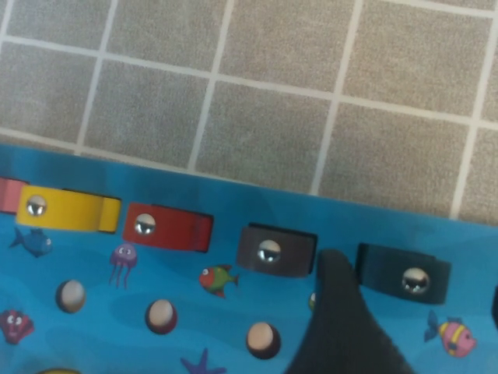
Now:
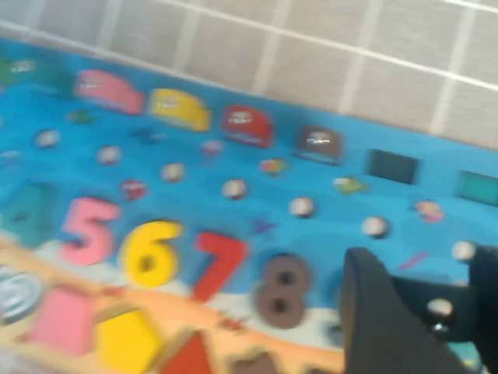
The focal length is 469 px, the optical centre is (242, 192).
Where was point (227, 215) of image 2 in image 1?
[154, 358]
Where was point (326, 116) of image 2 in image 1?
[290, 198]
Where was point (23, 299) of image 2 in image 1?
out of view
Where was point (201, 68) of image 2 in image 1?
[109, 138]
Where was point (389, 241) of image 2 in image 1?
out of view
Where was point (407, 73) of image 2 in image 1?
[407, 124]
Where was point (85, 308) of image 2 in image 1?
out of view
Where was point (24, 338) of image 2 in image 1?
out of view
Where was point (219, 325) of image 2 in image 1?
out of view
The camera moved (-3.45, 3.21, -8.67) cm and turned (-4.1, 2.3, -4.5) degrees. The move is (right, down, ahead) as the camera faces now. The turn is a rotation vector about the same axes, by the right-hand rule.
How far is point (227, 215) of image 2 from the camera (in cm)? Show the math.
In image 1: (154, 358)
Lens distortion: small
Without the rotation = (154, 358) rotated by (4.1, -2.3, 4.5) degrees = (125, 314)
Disparity in x = 125 − 227 = -102 px
Pixels from centre = 125 − 242 = -117 px
Depth = (focal length × move right − pixels from centre × move ahead) ÷ disparity = (469 × (-3.45) − (-117) × (-8.67)) ÷ (-102) = (-1618.05 − 1014.39) ÷ (-102) = -2632.44 ÷ (-102) = 25.8 cm
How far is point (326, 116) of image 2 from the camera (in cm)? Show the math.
In image 1: (290, 198)
Lens distortion: small
Without the rotation = (290, 198) rotated by (4.1, -2.3, 4.5) degrees = (272, 167)
Disparity in x = 272 − 326 = -54 px
Pixels from centre = 272 − 242 = 30 px
Depth = (focal length × move right − pixels from centre × move ahead) ÷ disparity = (469 × (-3.45) − 30 × (-8.67)) ÷ (-54) = (-1618.05 − (-260.1)) ÷ (-54) = -1357.95 ÷ (-54) = 25.1 cm
